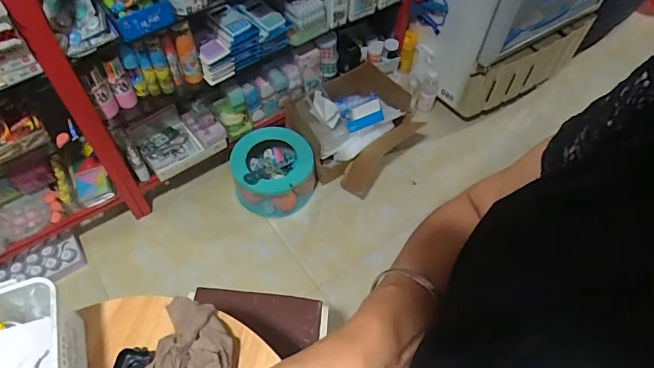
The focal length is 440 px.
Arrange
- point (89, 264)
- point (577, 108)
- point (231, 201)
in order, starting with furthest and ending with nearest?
point (577, 108)
point (231, 201)
point (89, 264)

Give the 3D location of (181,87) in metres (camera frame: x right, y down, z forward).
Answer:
(-0.441, -0.295, 1.281)

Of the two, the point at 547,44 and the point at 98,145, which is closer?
the point at 98,145

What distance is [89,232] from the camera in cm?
146.1

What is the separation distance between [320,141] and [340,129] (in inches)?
4.12

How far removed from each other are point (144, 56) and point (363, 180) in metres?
0.876

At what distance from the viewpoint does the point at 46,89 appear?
3.858ft

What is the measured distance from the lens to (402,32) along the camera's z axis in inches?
73.77

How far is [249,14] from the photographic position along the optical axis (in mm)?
1308

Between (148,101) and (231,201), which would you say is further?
(231,201)

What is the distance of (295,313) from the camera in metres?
0.962

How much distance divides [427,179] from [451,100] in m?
0.377

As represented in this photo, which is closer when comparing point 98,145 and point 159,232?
point 98,145

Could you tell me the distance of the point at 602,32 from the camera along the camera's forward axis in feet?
6.842

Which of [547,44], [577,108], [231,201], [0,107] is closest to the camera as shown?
[0,107]

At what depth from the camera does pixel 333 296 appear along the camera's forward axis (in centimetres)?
141.2

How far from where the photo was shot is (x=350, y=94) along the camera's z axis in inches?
67.64

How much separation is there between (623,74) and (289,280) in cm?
199.1

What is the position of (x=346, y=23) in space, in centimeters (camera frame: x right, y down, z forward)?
(6.6, -57.1, 155.9)

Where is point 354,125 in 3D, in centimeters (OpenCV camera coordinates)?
(9.6, -21.4, 160.0)

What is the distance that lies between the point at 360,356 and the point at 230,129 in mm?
1388

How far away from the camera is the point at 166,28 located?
1098 millimetres

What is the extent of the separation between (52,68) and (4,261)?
726 mm
